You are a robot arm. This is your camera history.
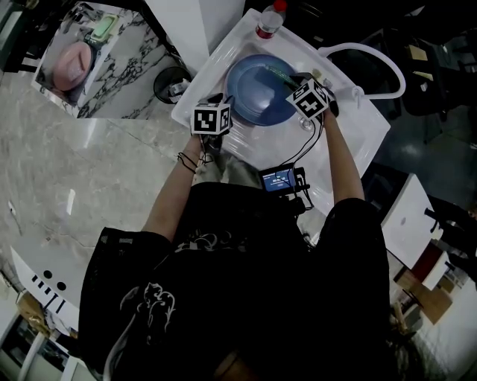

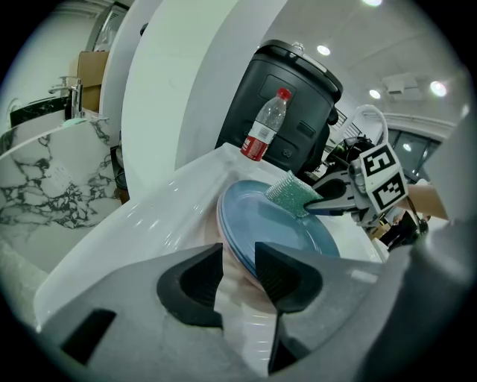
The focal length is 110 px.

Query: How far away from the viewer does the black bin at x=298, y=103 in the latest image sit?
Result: ~0.433 m
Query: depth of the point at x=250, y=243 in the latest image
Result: ~0.139 m
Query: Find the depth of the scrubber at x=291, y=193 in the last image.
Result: ~0.212 m
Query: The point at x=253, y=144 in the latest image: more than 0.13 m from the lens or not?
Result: Yes
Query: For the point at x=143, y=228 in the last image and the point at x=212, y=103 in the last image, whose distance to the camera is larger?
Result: The point at x=212, y=103 in the last image
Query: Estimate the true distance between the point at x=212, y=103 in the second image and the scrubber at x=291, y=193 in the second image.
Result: ~0.272 m
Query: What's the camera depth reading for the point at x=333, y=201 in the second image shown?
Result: ~0.172 m
